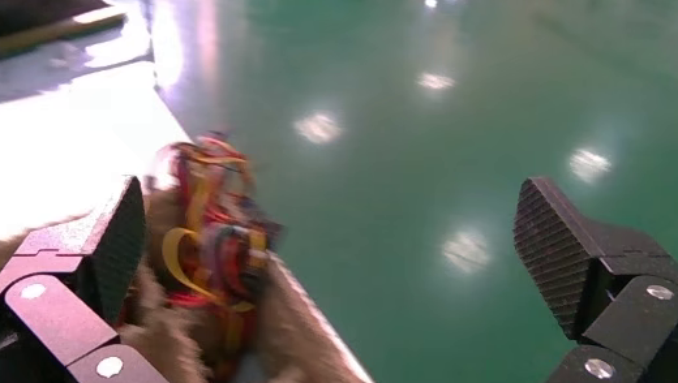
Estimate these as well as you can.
Estimate the distance from the camera to the surface at column 111, row 156. Report lengths in cm. Round it. Answer in a sentence. The range from the camera to the surface at column 111, row 156 is 93 centimeters.
Give me the depth of the surface at column 252, row 297. Report lengths in cm. Round it. Answer in a sentence. The camera depth at the surface at column 252, row 297 is 46 centimeters.
is the surface at column 111, row 67 further away than 70 centimeters from cam
Write 1 for yes and 0 for no. 1
Of the surface at column 253, row 266 and the surface at column 149, row 132, which sits deeper in the scene? Answer in a sentence. Looking at the surface at column 253, row 266 and the surface at column 149, row 132, the one further back is the surface at column 149, row 132.
Range to the surface at column 29, row 73 in cm? Round it. Answer in a sentence. The camera sees the surface at column 29, row 73 at a depth of 163 centimeters.
Calculate the distance from the surface at column 111, row 156 to the surface at column 44, row 189. Report lengths in cm. Round it. Answer in a sentence. The surface at column 44, row 189 lies at a distance from the surface at column 111, row 156 of about 12 centimeters.
Camera distance of the surface at column 44, row 189 in cm? Round it. Answer in a sentence. The surface at column 44, row 189 is at a depth of 85 centimeters.
